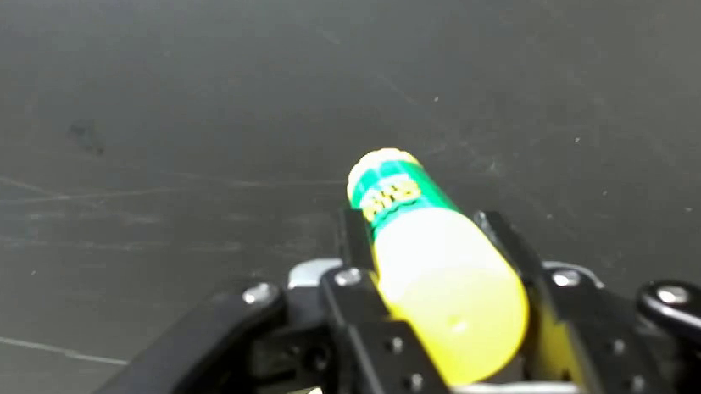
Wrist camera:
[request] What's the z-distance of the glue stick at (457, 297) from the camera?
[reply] 0.134 m.
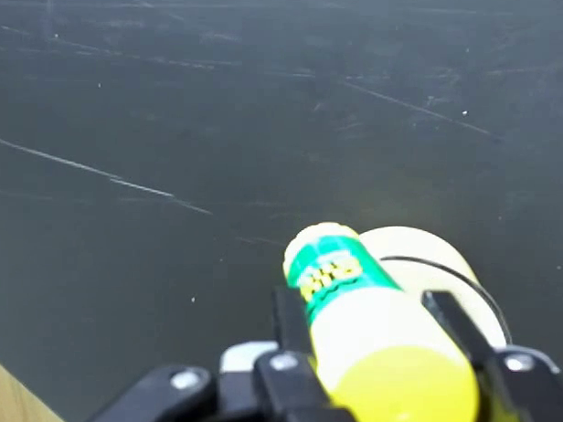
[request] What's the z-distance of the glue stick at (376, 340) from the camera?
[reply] 0.129 m.
